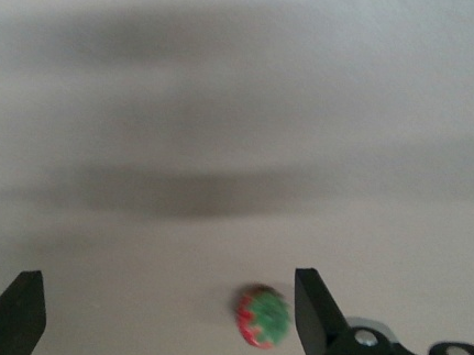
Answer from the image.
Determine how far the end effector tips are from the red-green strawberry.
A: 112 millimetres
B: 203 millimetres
A
